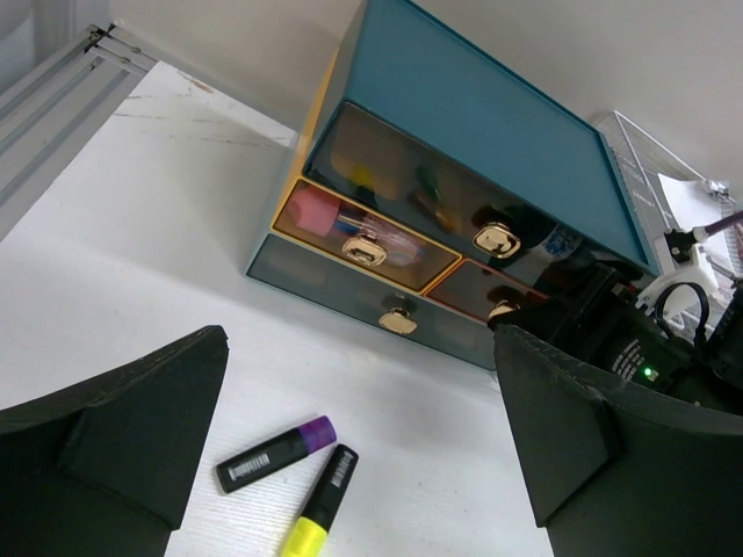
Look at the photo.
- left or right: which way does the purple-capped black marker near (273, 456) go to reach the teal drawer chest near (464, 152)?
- right
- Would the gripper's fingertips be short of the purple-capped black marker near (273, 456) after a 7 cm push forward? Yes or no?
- no
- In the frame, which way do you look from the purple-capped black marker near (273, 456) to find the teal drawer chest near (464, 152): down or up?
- up
